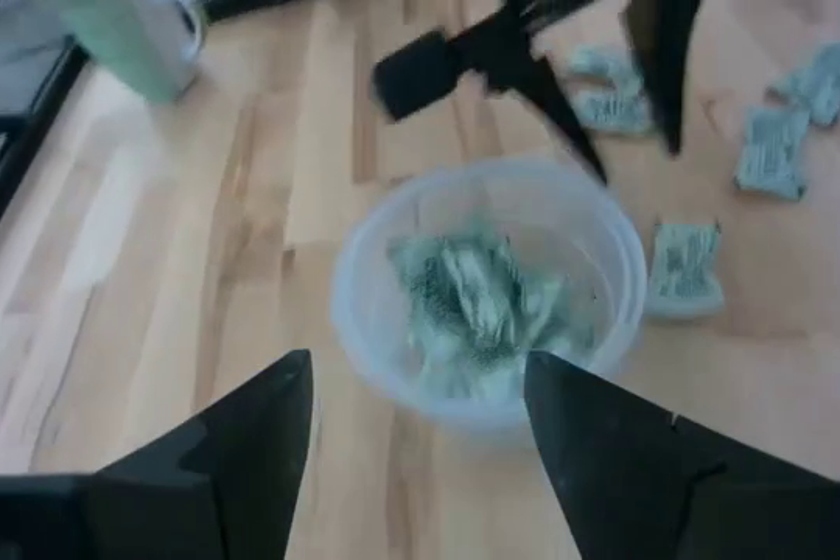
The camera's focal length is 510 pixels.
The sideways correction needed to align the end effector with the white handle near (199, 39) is 0.163m to the left.
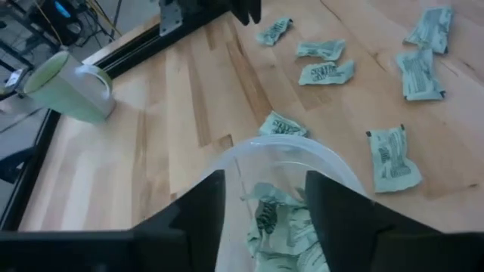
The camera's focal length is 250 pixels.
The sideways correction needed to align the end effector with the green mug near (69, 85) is 0.270m to the left.
